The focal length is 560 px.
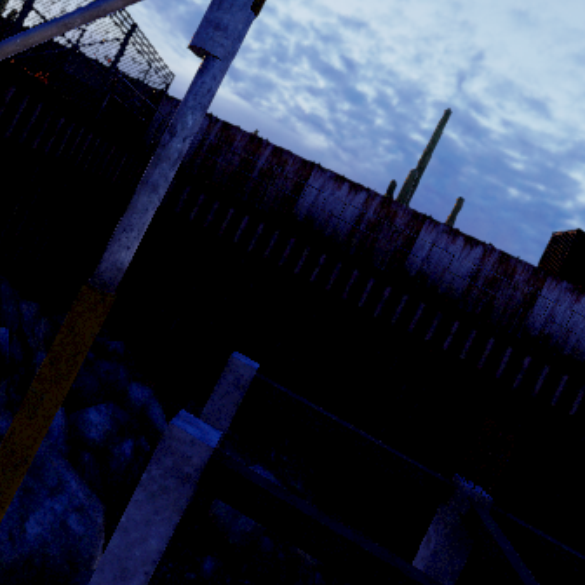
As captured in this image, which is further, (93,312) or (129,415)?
(129,415)

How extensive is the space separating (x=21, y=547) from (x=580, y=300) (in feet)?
54.3

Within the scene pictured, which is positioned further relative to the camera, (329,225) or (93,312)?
(329,225)

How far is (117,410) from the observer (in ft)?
45.0

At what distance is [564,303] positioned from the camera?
1864 cm

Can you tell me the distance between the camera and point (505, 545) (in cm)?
1010

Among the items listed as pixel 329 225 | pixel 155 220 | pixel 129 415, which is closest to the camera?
pixel 129 415

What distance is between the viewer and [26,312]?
12.5 meters

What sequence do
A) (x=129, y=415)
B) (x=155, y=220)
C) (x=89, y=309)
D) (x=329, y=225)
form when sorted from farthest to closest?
(x=329, y=225) > (x=155, y=220) > (x=129, y=415) > (x=89, y=309)

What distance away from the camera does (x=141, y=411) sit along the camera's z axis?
14.3 m

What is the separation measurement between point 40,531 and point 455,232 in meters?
14.3

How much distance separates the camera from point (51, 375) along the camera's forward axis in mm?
1411

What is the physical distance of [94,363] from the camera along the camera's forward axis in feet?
48.5

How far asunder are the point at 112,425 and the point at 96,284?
12.8 meters

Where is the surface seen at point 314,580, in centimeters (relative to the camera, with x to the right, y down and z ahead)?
(32, 594, 1321)

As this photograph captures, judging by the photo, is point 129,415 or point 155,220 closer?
point 129,415

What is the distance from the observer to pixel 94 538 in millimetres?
10759

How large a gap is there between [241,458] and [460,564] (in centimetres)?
577

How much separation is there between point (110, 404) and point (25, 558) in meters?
4.63

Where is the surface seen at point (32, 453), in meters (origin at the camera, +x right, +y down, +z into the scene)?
(-0.68, 0.41, 1.46)

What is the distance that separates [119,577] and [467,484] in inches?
288

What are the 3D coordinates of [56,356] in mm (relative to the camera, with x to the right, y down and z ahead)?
(-608, 157, 1410)

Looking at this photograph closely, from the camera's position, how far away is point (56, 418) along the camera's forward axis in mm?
11489
